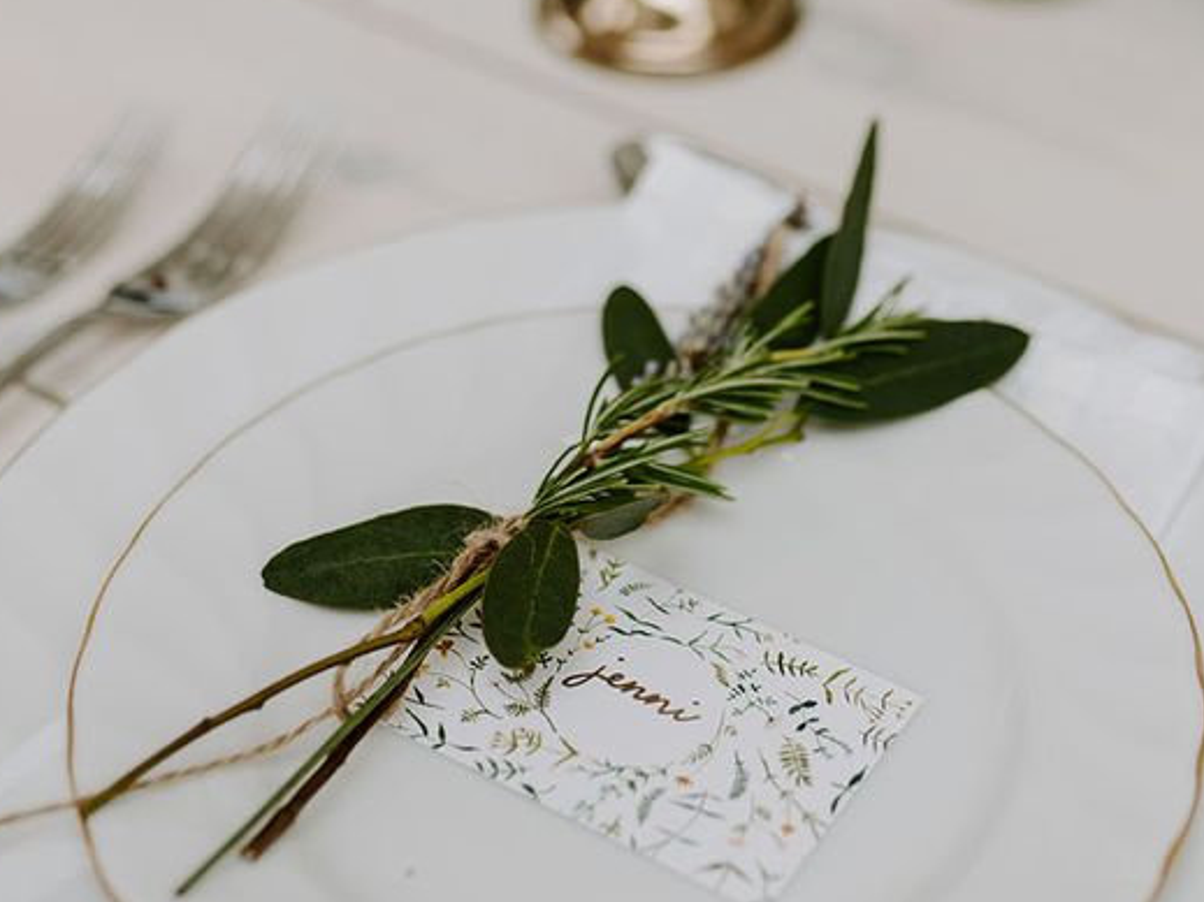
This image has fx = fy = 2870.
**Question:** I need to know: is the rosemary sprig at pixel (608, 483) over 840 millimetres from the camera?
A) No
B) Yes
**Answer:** A

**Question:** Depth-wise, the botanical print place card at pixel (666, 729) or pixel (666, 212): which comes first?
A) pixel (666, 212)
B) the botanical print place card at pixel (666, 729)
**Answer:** B

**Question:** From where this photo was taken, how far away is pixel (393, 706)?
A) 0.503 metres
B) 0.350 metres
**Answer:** A

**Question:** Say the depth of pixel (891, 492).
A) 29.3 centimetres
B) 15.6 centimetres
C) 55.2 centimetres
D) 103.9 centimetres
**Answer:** C

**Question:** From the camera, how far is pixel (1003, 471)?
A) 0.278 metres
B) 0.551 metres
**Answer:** B

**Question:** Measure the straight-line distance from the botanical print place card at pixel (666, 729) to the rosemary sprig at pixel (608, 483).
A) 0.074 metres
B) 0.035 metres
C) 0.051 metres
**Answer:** C

